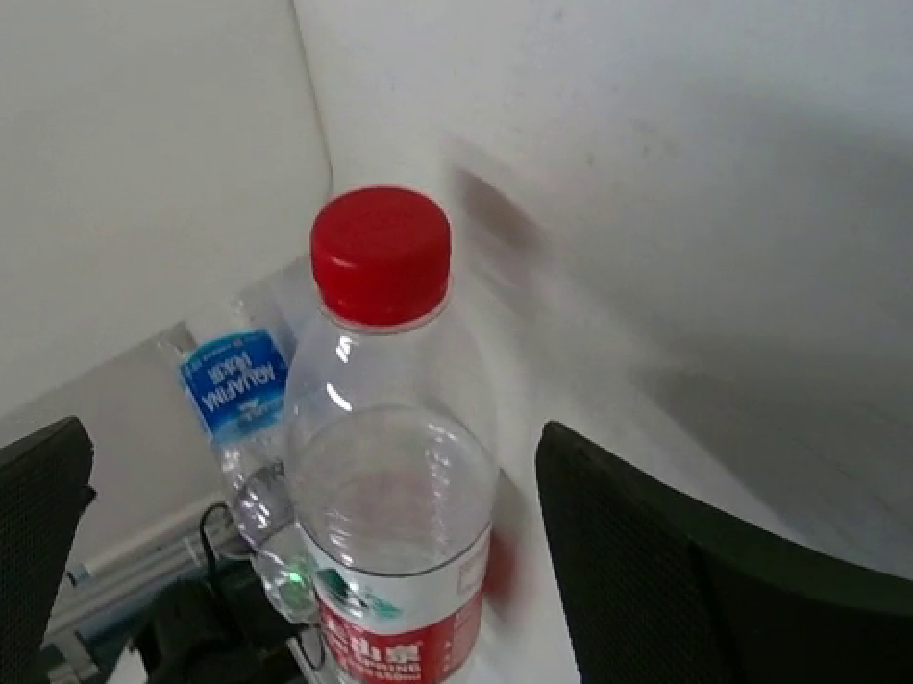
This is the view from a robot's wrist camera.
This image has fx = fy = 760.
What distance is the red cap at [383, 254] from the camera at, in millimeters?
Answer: Approx. 150mm.
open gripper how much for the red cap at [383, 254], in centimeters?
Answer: Approx. 2.9cm.
